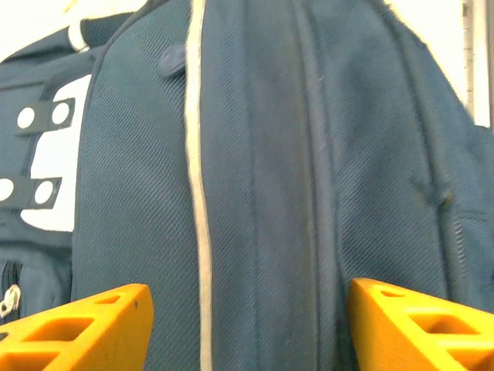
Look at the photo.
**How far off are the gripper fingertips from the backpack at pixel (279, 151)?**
The fingertips are 2in from the backpack at pixel (279, 151).

